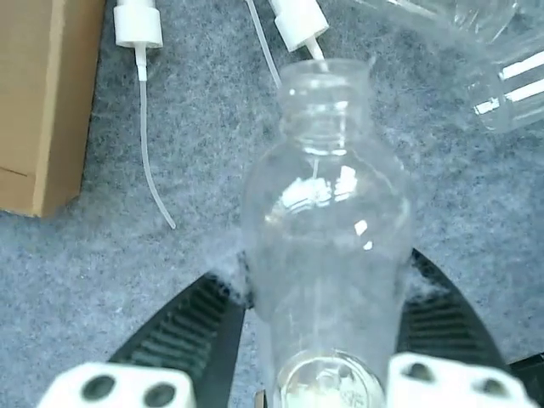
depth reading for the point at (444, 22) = 19.2 cm
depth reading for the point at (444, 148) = 21.2 cm
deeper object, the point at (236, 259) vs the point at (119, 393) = the point at (236, 259)
